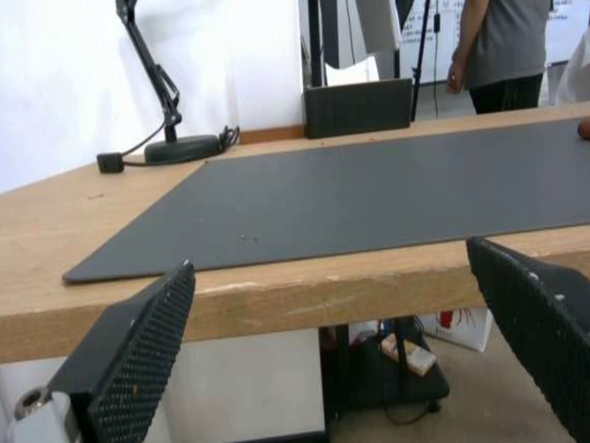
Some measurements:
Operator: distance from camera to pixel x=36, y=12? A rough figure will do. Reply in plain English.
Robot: The camera is separated from pixel x=36, y=12 by 75 cm.
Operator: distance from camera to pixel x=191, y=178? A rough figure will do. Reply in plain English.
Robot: The camera is separated from pixel x=191, y=178 by 50 cm.
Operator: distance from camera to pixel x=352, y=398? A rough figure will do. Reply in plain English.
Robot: The camera is separated from pixel x=352, y=398 by 111 cm.
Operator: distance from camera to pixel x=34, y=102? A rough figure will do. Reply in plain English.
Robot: The camera is separated from pixel x=34, y=102 by 79 cm.
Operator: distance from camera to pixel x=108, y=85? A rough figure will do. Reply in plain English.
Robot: The camera is separated from pixel x=108, y=85 by 80 cm.
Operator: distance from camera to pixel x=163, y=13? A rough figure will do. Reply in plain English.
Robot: The camera is separated from pixel x=163, y=13 by 77 cm.
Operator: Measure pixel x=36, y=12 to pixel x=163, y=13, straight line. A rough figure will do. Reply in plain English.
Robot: The direct distance between pixel x=36, y=12 and pixel x=163, y=13 works out to 27 cm.
